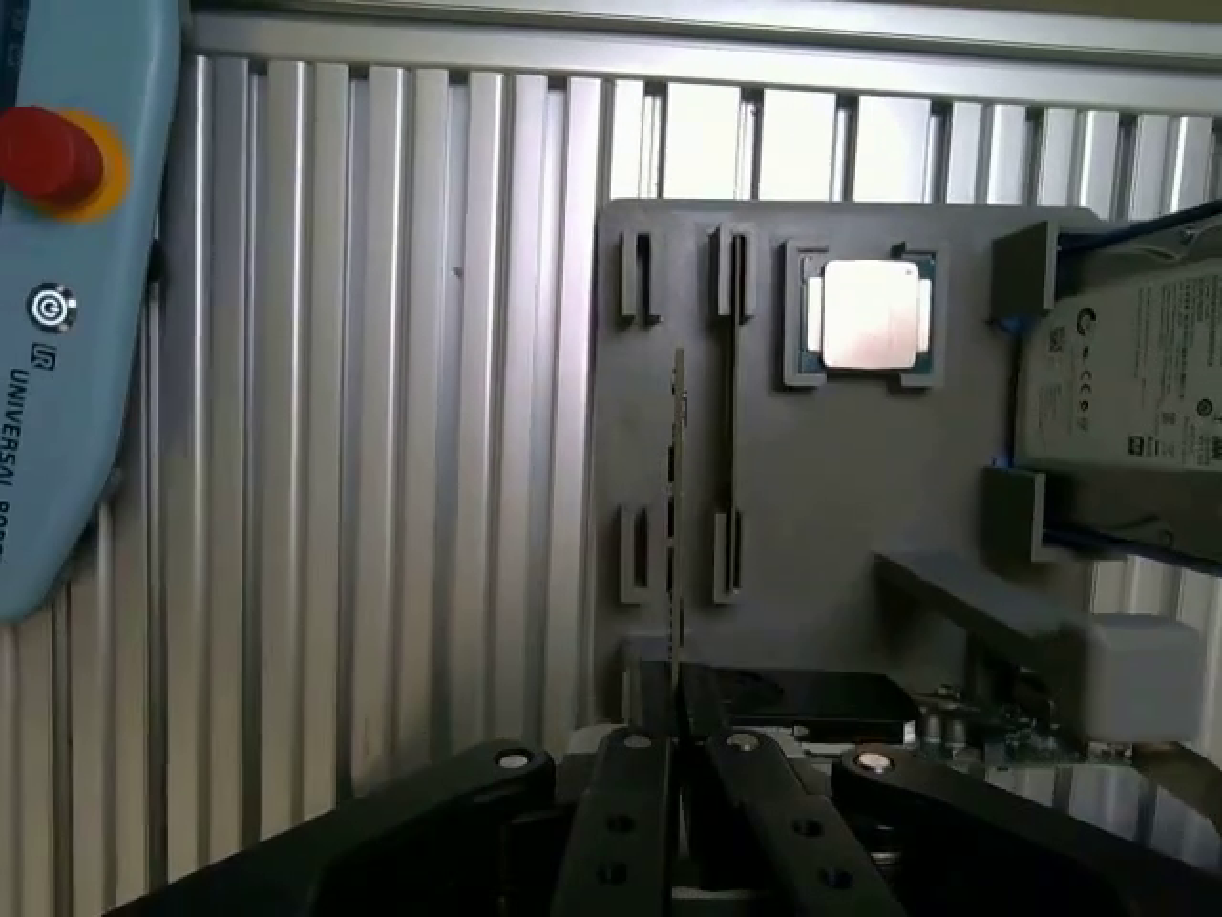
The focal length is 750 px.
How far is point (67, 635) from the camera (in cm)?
31.4
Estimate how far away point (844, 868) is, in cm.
7.5
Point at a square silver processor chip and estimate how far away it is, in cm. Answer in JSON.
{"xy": [867, 306], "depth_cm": 29.2}
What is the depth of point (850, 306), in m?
0.29
